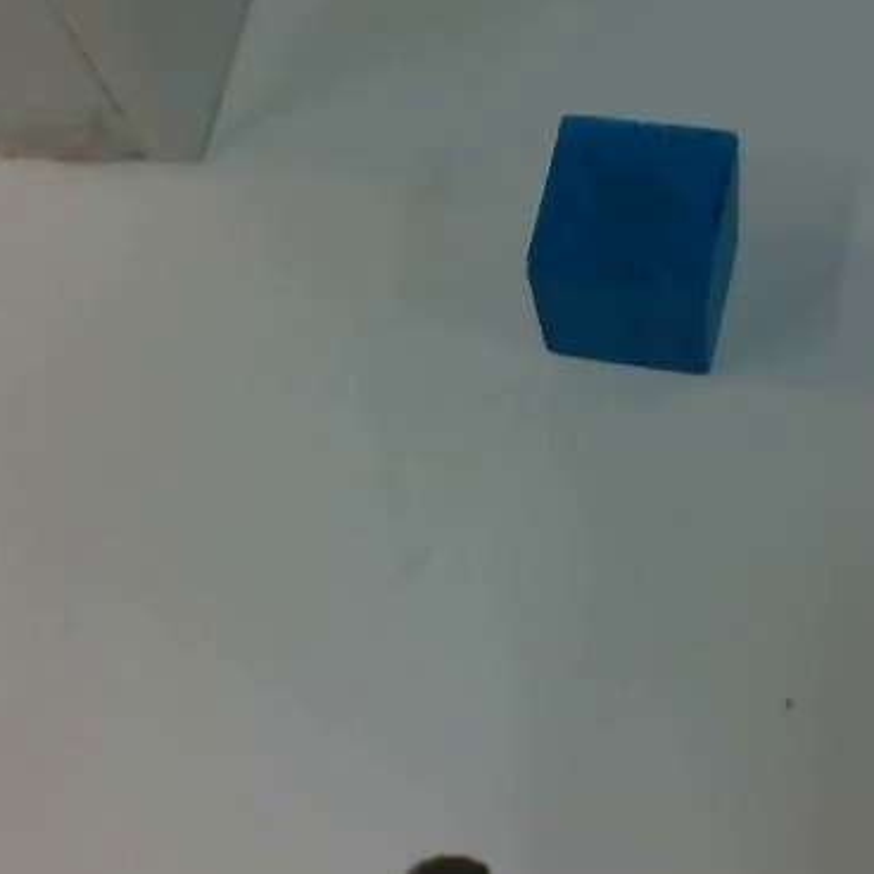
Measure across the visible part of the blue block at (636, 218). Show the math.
Real size ≈ 6.7 cm
Opposite edges: (616, 362), (650, 125)
Size in pixels = √((650 − 616)² + (362 − 125)²) = 239 px
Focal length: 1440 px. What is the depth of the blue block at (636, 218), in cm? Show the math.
Depth = focal length × real size / size in pixels = 1440 × 6.7 / 239 = 40.4 cm
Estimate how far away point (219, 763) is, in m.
0.398
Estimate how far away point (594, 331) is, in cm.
41.0
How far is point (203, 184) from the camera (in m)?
0.467
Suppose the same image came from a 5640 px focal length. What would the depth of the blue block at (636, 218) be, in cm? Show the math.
Depth = focal length × real size / size in pixels = 5640 × 6.7 / 239 = 158.1 cm
